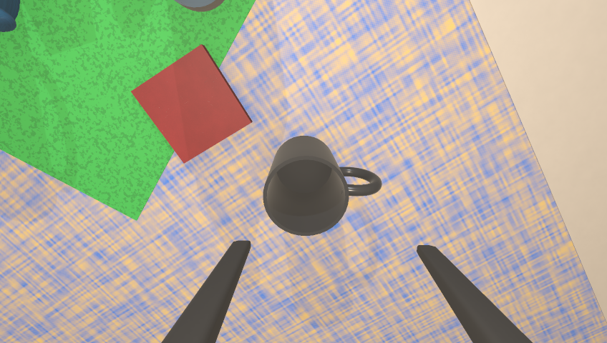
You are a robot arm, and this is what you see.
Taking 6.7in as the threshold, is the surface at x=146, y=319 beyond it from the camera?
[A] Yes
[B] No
[A] Yes

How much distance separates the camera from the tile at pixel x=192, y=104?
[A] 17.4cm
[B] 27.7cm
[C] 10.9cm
[B] 27.7cm

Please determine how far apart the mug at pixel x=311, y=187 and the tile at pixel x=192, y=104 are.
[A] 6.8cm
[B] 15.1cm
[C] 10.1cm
[B] 15.1cm

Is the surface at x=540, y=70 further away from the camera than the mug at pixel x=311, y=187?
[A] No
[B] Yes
[B] Yes

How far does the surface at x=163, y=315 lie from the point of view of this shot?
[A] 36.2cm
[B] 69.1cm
[A] 36.2cm

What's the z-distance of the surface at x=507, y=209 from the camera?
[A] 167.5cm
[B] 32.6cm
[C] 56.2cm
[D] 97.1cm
[B] 32.6cm

